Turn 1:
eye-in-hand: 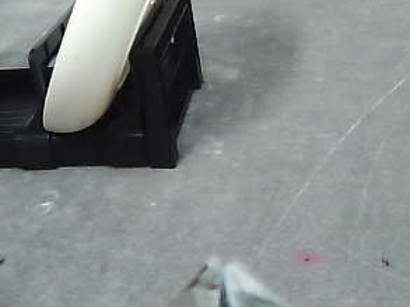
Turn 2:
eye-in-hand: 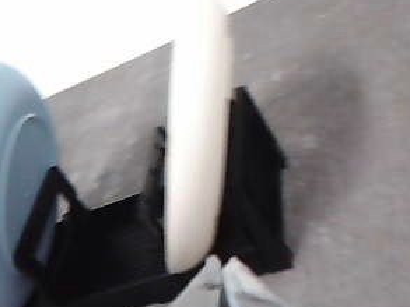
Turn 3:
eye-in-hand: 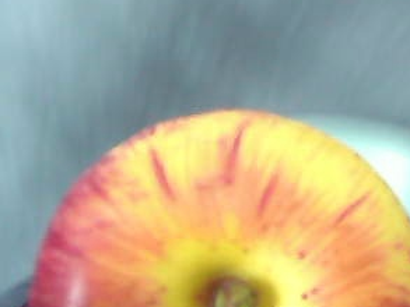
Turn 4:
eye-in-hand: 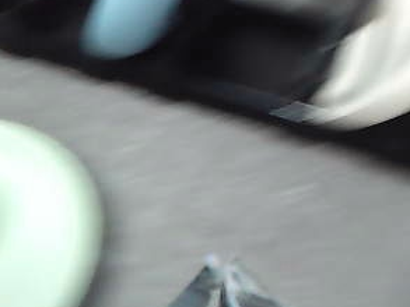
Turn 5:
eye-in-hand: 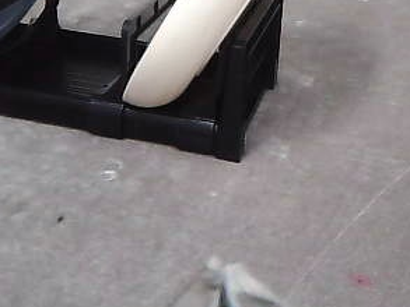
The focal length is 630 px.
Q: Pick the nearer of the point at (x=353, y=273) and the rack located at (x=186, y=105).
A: point at (x=353, y=273)
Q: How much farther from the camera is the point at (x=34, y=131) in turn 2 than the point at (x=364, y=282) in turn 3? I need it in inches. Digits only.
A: 14.8
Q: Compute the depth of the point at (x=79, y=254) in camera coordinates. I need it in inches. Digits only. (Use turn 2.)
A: 20.4
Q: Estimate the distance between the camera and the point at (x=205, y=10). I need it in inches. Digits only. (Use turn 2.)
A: 13.6
